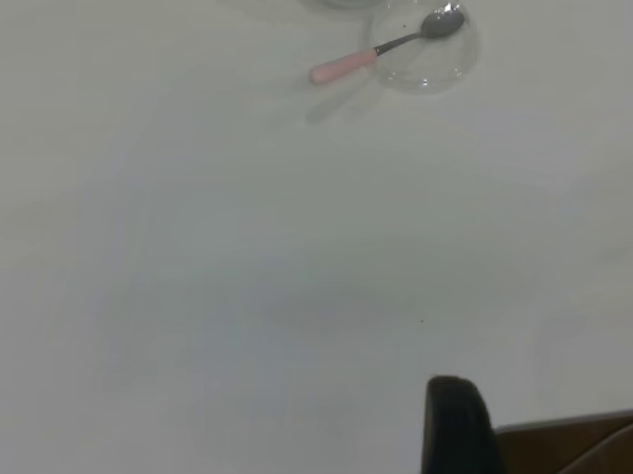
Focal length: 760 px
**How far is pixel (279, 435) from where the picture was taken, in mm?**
about 467 millimetres

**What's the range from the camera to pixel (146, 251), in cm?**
about 52.5 centimetres

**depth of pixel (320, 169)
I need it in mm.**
about 548 millimetres

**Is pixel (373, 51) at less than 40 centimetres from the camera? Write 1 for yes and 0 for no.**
0

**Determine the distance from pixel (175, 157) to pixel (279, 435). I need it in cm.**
about 21.6 centimetres

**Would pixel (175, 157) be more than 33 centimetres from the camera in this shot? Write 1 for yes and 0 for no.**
1

